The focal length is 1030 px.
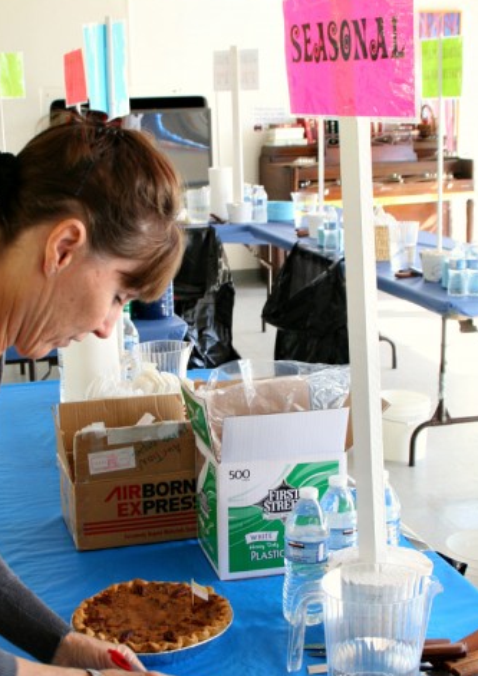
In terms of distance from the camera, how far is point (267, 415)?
1600 millimetres

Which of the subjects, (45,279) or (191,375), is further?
(191,375)

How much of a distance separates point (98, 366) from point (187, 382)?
0.50 metres

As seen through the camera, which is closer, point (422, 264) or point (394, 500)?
point (394, 500)

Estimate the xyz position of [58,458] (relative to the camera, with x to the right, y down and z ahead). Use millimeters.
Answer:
(-382, 255, 2147)

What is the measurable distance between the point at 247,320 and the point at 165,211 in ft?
19.7

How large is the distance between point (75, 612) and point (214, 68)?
582 cm

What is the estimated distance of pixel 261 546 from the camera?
5.45ft

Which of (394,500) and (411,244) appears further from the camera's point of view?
(411,244)

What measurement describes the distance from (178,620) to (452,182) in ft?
23.4

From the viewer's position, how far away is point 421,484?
399 centimetres

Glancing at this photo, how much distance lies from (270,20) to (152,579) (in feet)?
24.1

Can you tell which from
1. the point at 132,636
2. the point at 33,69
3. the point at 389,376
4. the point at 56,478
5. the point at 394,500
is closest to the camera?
the point at 132,636

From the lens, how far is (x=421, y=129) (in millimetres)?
8646

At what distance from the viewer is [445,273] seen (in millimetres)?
4155

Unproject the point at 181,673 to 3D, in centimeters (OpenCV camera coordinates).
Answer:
(-8, 46, 138)

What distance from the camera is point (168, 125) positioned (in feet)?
27.2

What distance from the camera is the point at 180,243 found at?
127 centimetres

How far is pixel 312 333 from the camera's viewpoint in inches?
164

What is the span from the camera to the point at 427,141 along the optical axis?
28.0ft

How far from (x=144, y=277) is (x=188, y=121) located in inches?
288

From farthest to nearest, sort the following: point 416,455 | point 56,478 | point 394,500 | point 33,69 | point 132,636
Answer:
point 33,69, point 416,455, point 56,478, point 394,500, point 132,636

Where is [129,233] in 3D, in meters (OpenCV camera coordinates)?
(-0.12, -0.12, 1.16)
